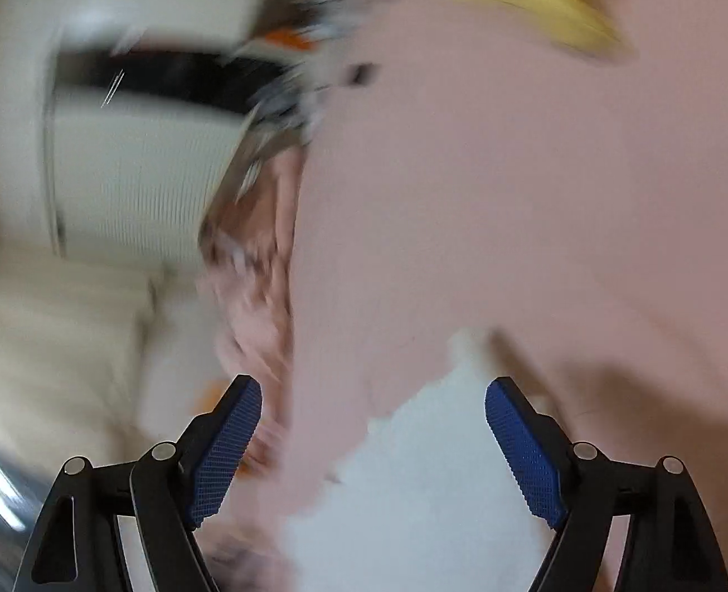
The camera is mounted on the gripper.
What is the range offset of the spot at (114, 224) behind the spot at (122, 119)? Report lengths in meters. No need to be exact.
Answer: 0.4 metres.
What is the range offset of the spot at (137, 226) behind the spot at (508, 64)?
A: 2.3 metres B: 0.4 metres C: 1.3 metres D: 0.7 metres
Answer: C
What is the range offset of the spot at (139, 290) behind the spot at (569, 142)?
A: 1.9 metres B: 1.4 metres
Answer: B
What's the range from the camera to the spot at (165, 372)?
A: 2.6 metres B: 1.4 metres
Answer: B
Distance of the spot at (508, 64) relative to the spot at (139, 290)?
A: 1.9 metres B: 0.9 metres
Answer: A
